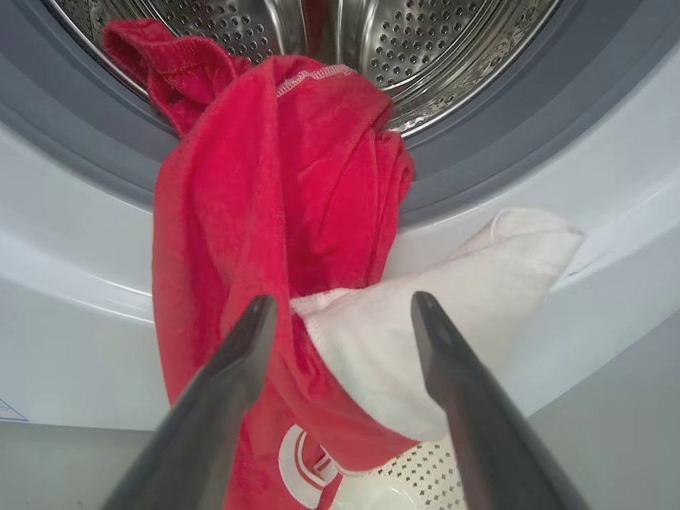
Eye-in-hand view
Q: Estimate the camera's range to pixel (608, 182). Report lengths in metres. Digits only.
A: 0.167
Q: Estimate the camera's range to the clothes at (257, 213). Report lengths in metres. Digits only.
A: 0.137
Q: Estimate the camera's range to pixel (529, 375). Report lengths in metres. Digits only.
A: 0.280
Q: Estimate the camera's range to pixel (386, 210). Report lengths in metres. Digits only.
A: 0.167
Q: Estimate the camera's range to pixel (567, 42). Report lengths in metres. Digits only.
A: 0.147
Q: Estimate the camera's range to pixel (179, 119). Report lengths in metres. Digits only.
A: 0.195
